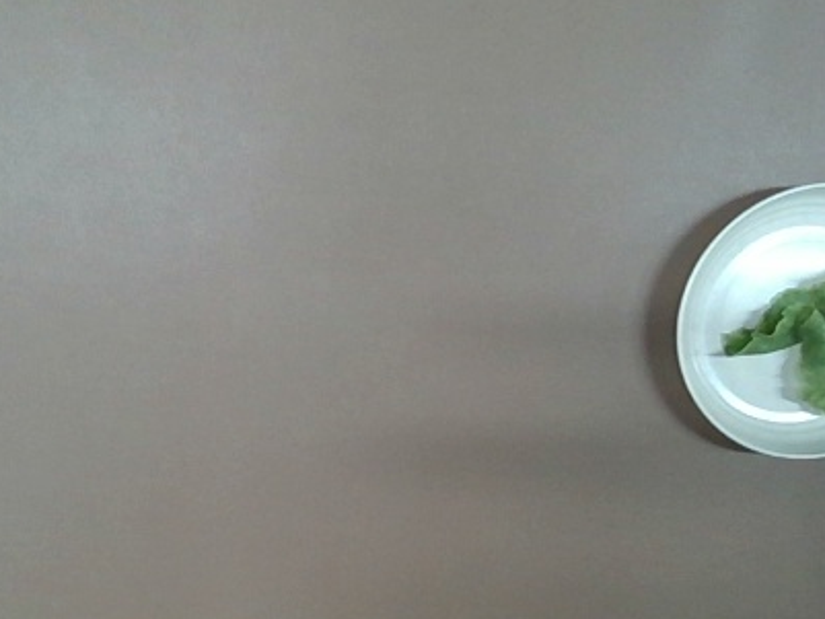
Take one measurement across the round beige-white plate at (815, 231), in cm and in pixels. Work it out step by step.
True size ~ 19.8 cm
Opposite edges: (818, 184), (818, 457)
Size in pixels = 457 - 184 = 273 px
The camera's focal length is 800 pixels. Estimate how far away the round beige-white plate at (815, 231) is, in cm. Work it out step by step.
Depth = focal length * true size / size in pixels = 800 * 19.8 / 273 = 58.0 cm
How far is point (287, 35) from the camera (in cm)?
55.7
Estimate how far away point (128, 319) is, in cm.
59.6
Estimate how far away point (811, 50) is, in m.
0.552
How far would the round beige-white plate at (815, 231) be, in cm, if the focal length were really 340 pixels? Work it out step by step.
Depth = focal length * true size / size in pixels = 340 * 19.8 / 273 = 24.7 cm
